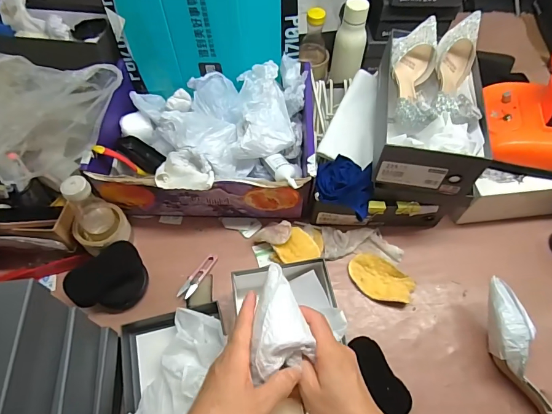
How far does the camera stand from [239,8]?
0.682 metres

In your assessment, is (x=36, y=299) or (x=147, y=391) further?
(x=147, y=391)

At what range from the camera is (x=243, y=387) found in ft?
1.102

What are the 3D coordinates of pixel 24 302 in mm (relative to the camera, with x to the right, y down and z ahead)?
(-259, 99, 390)

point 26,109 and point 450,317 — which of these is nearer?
point 26,109

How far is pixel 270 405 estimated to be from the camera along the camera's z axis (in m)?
0.331

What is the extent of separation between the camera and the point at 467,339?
65.6 cm

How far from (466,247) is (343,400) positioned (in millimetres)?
517

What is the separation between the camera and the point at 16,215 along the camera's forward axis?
68.7cm

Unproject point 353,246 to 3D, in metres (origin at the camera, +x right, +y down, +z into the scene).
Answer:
(0.150, 0.076, 0.727)

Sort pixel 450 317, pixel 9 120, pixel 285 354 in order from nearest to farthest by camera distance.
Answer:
pixel 285 354 < pixel 9 120 < pixel 450 317

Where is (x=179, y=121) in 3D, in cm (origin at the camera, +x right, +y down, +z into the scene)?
(-18.4, -16.2, 71.7)

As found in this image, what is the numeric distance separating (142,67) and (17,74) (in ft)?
0.774

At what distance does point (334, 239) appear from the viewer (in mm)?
732

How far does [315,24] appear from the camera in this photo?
0.819 meters

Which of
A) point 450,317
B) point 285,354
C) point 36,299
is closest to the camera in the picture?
point 285,354

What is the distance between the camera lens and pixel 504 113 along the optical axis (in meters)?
0.684

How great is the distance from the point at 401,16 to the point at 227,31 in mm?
403

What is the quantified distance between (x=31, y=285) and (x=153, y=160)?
0.396m

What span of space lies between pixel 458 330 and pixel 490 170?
296 mm

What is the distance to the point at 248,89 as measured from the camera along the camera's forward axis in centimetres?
72.0

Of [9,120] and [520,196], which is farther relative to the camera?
[520,196]

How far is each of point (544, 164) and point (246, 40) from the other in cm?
59.3
